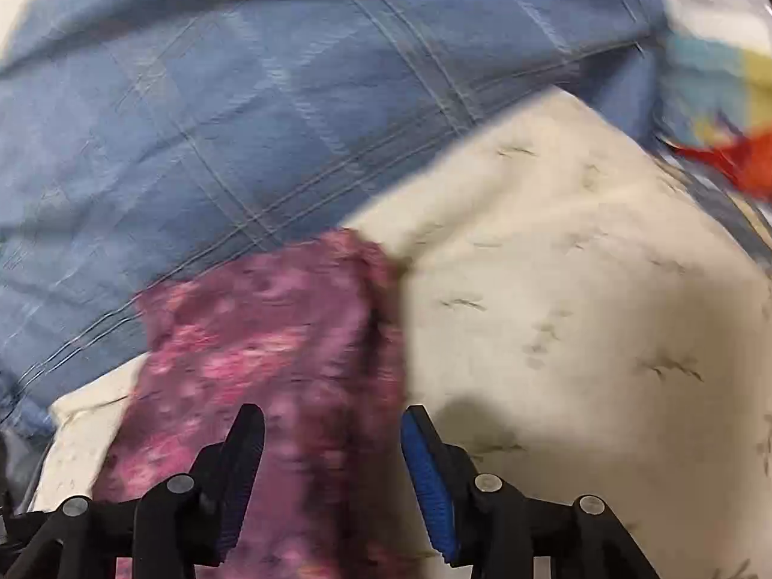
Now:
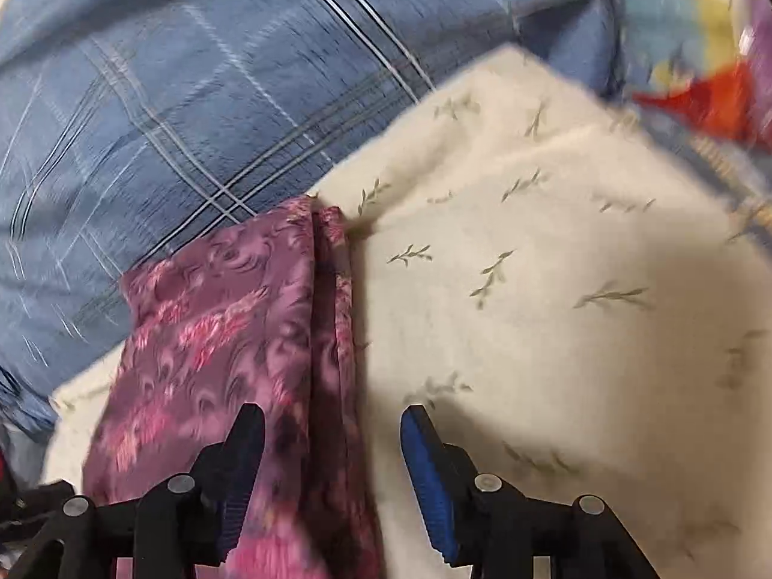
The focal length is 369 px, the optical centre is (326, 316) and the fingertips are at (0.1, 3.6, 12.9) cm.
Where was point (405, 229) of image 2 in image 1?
[451, 273]
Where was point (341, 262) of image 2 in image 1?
[388, 306]
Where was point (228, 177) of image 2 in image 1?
[265, 202]
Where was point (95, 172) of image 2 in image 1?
[119, 182]
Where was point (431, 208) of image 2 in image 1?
[478, 253]
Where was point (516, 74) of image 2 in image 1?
[566, 120]
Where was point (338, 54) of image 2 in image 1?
[387, 82]
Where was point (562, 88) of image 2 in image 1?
[609, 138]
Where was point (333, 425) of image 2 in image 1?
[375, 472]
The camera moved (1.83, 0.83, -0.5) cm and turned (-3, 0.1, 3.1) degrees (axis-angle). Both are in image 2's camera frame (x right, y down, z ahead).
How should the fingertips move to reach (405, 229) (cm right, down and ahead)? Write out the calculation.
In image 1: (451, 273)
Lens distortion: small
With the camera's turn undone = (451, 273) rotated by (3, -0.1, -3.1) degrees = (448, 247)
Disparity in x = 448 - 405 = 43 px
Pixels from centre = 448 - 326 = 122 px
Depth = (focal length * move right - pixels from centre * move ahead) / disparity = (369 * 1.83 - 122 * (-0.5)) / 43 = (675.27 - (-61)) / 43 = 736.27 / 43 = 17.1 cm
Right of the camera ~ 3.8 cm
Down from the camera ~ -4.2 cm
Offset = (right, down, depth) - fingertips = (3.8, -4.2, 17.1) - (0.1, 3.6, 12.9) = (3.7, -7.8, 4.2) cm
Would closing now pinch that exact spot? no
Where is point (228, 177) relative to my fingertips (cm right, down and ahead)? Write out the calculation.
In image 1: (265, 202)
Lens distortion: too large to triangulate
Depth ~ 20.4 cm
Right of the camera ~ -5.8 cm
Down from the camera ~ -8.3 cm
Offset = (right, down, depth) - fingertips = (-5.8, -8.3, 20.4) - (0.1, 3.6, 12.9) = (-5.9, -11.9, 7.5) cm
Would closing now pinch that exact spot? no
